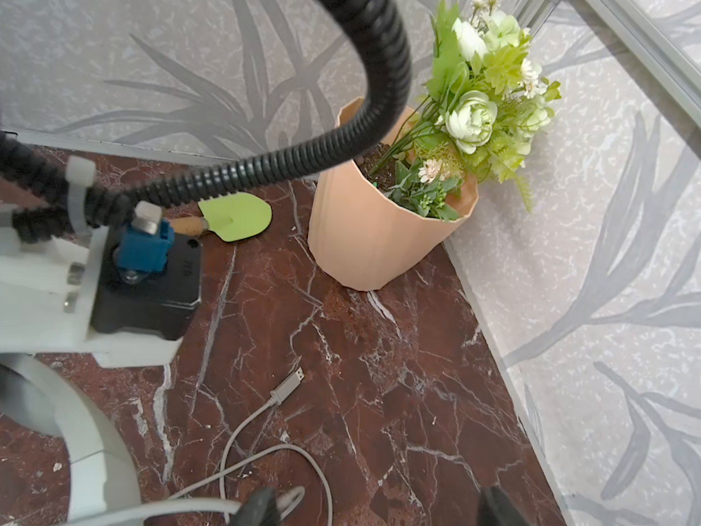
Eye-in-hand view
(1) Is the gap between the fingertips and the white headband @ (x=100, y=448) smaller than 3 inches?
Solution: no
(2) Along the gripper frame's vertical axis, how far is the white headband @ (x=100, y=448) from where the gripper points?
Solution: down by 0.8 inches
